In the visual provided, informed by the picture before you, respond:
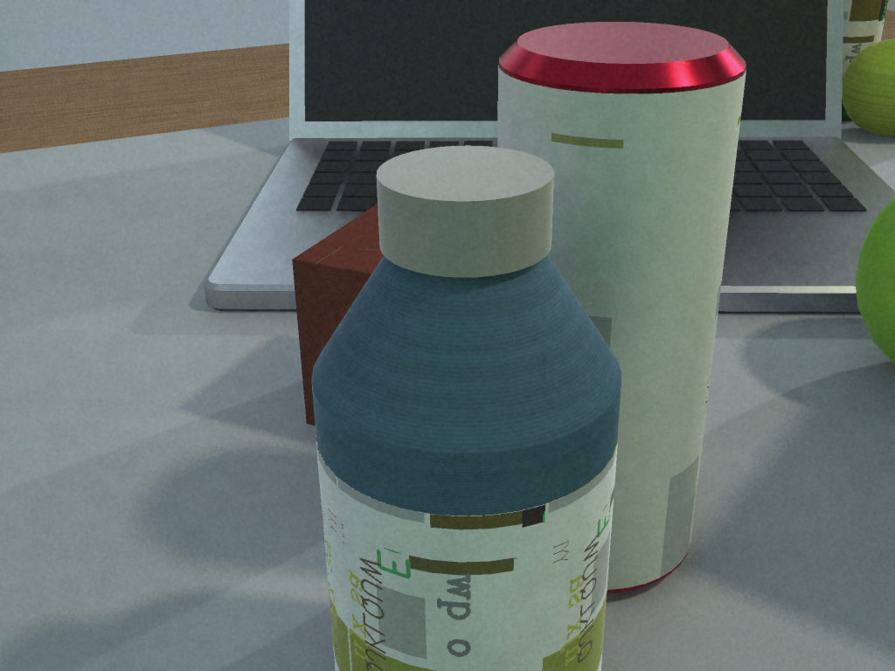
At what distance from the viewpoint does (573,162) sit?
0.692ft

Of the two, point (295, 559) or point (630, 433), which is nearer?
point (630, 433)

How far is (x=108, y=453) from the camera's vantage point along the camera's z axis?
1.066 feet

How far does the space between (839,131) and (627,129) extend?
425 millimetres

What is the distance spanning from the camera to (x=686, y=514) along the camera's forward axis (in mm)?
260

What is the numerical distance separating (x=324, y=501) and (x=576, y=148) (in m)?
0.086

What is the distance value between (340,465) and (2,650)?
0.406 feet

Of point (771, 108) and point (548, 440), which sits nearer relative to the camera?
point (548, 440)

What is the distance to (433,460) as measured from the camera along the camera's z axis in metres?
0.168

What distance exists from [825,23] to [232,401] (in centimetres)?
41.3

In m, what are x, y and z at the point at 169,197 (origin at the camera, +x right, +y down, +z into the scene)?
(-0.145, -0.072, 0.541)

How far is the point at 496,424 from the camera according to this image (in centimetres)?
16.8

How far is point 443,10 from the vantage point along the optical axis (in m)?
0.587

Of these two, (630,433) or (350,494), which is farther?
(630,433)

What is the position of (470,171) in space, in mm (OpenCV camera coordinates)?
(4, -28, 175)

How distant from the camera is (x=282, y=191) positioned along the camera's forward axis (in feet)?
1.673

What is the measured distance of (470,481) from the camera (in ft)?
0.556
